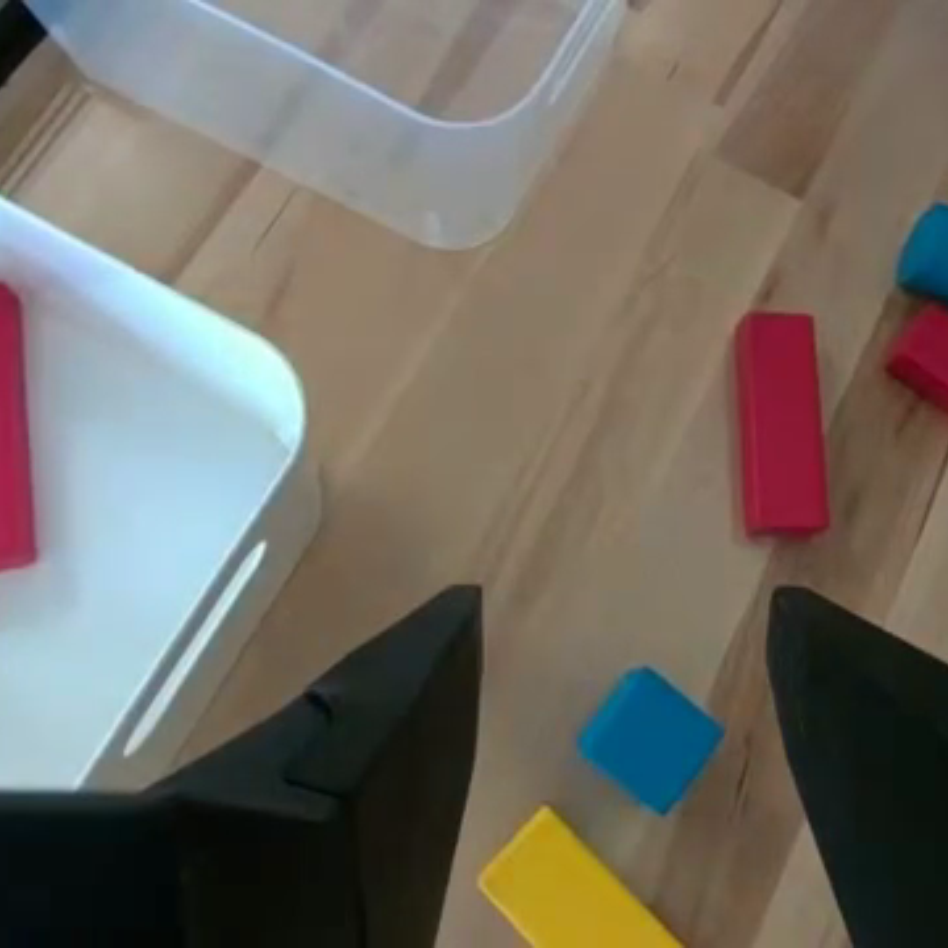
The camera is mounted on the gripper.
[request] How wide is the blue block at (x=651, y=736) where the fingers would close on it?
[reply] 3.2 cm
